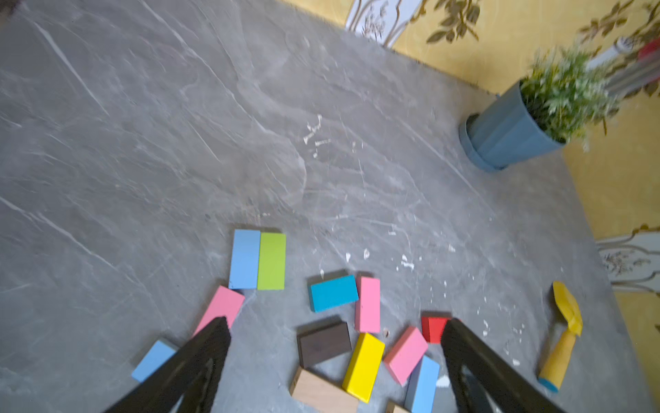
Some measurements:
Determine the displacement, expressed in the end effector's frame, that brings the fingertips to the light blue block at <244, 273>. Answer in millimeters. left 96 / down 93 / forward 130
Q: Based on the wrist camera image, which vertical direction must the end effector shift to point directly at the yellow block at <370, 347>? down
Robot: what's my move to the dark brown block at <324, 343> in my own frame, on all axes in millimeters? left 8 / down 166 / forward 103
